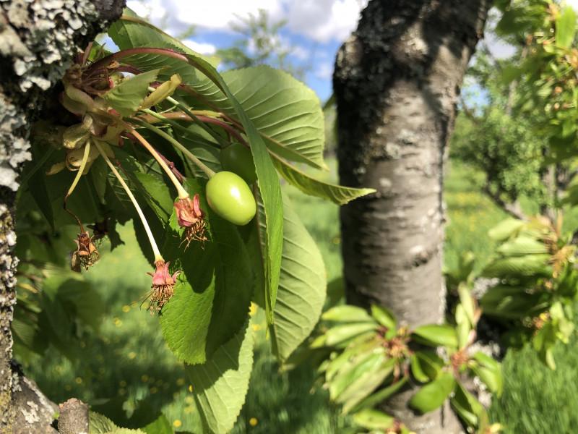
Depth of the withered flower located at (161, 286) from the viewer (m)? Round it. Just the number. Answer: 0.13
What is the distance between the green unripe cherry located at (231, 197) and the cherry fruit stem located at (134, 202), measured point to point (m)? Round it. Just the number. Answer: 0.02
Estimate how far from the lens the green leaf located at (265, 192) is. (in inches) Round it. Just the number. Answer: 4
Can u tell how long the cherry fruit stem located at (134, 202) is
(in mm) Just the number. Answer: 28
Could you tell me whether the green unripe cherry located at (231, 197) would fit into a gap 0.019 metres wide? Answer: Yes
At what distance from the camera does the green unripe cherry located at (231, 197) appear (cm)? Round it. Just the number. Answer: 13
